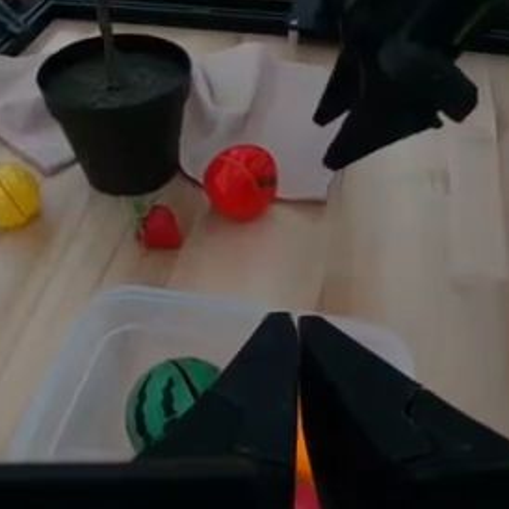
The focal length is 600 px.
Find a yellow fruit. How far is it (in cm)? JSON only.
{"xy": [8, 186], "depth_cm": 46.6}
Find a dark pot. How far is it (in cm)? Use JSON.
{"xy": [119, 125], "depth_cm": 44.8}
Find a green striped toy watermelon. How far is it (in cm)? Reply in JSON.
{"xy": [166, 391], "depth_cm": 31.3}
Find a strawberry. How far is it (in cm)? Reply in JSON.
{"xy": [160, 236], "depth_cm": 45.9}
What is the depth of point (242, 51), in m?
0.654
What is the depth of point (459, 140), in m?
0.564
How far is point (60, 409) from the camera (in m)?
0.291
